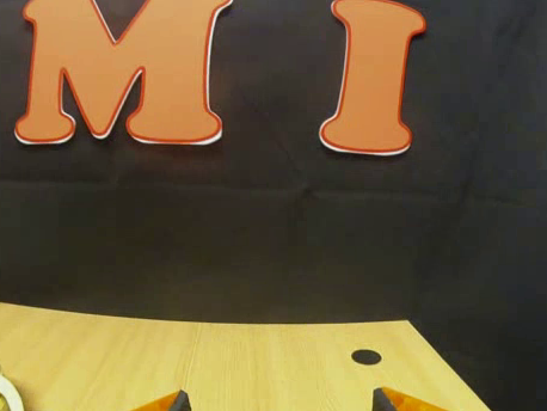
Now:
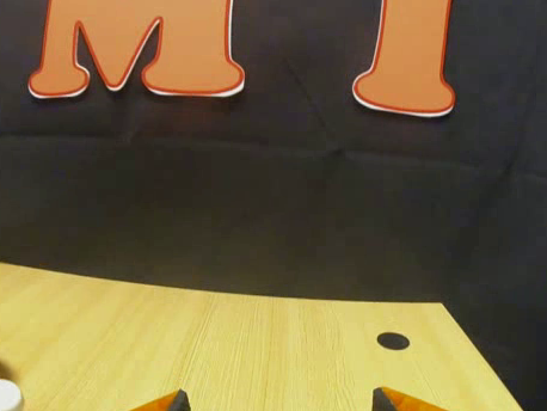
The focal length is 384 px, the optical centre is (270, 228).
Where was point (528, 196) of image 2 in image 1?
[482, 219]
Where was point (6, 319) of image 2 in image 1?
[3, 354]
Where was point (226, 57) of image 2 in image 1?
[205, 107]
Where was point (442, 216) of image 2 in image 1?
[403, 243]
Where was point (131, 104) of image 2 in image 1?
[116, 151]
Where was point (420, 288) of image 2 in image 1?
[388, 308]
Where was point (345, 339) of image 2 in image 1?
[322, 358]
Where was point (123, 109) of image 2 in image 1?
[108, 155]
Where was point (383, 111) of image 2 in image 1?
[348, 153]
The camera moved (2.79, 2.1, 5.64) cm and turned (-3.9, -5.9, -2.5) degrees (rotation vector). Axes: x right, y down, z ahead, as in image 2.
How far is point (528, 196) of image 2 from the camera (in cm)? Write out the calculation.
Same point in image 1: (482, 219)
Lens distortion: too large to triangulate
Estimated depth ≈ 57.4 cm
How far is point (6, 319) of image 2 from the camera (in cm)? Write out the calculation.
Same point in image 1: (3, 354)
Lens distortion: too large to triangulate
Estimated depth ≈ 51.7 cm
